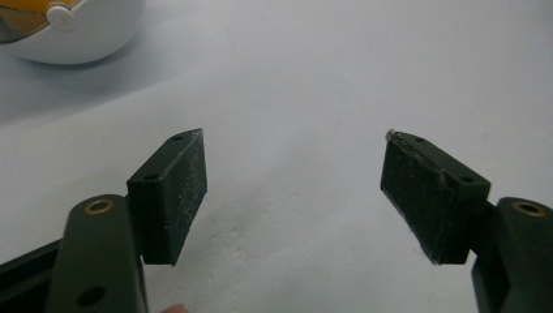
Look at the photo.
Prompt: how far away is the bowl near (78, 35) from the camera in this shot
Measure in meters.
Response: 0.135

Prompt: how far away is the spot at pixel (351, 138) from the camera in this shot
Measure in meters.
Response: 0.176

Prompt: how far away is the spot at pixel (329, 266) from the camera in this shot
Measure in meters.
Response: 0.136

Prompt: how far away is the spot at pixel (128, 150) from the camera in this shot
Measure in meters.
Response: 0.145

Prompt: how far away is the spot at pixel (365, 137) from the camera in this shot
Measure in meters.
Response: 0.179

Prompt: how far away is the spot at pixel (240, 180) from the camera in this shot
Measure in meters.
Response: 0.149

